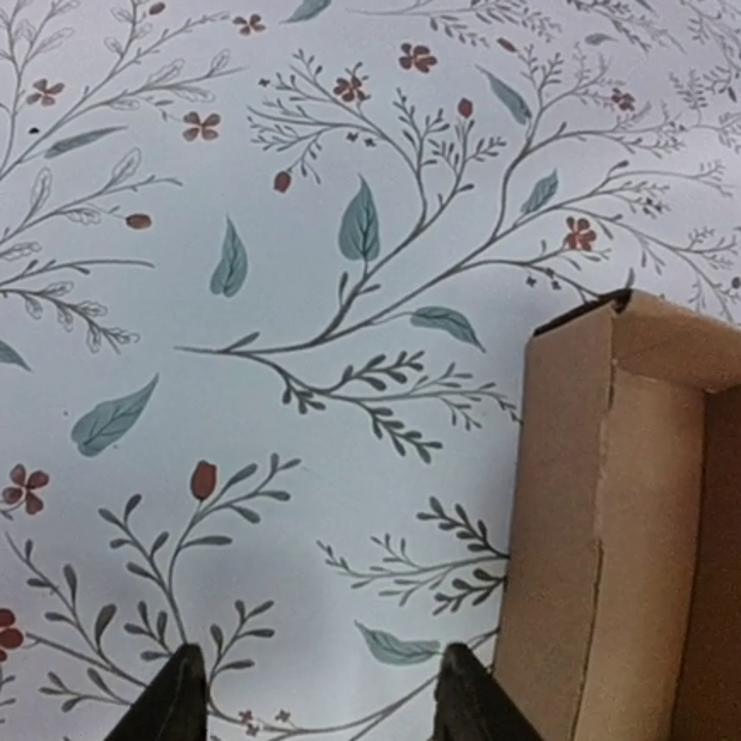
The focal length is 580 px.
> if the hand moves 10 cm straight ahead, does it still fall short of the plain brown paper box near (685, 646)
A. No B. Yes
A
